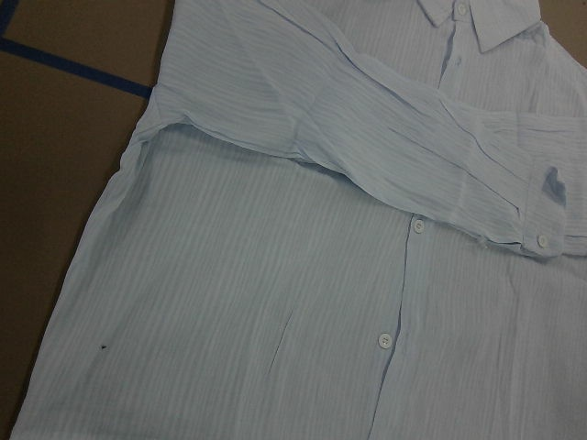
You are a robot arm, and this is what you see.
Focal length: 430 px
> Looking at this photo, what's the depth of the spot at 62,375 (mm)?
285
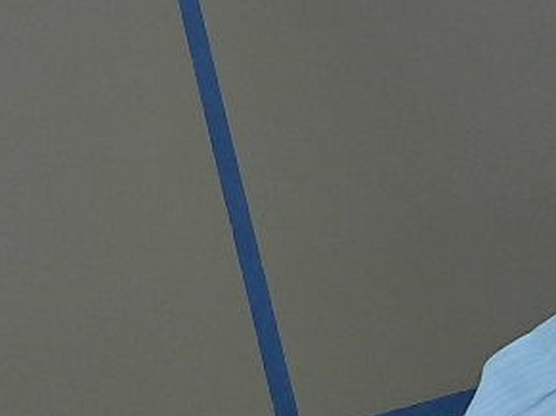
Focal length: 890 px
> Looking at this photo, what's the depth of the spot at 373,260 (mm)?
404
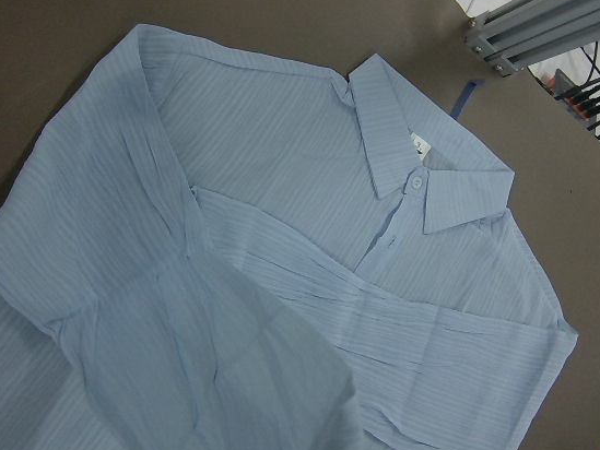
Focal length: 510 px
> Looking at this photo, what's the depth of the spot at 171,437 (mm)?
327
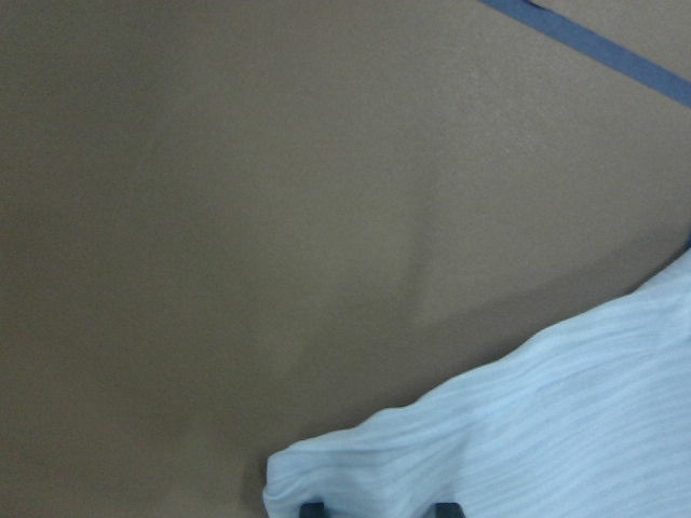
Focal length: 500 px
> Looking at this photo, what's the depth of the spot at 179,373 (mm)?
152
